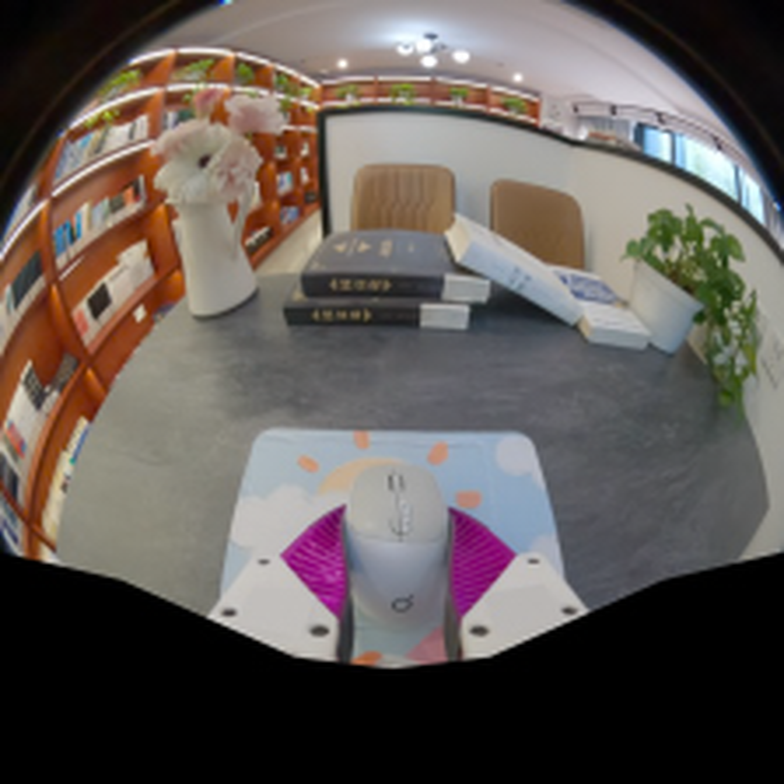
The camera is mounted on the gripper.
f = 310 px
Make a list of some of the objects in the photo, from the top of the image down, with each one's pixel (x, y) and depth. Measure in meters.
1. pink flower: [236, 166], 0.257 m
2. brown chair: [407, 197], 1.032 m
3. brown chair: [540, 222], 0.845 m
4. white book: [474, 246], 0.329 m
5. black hardcover book: [348, 264], 0.365 m
6. white vase: [215, 264], 0.370 m
7. black hardcover book: [386, 313], 0.368 m
8. white book: [600, 323], 0.358 m
9. light blue mouse pad: [292, 477], 0.234 m

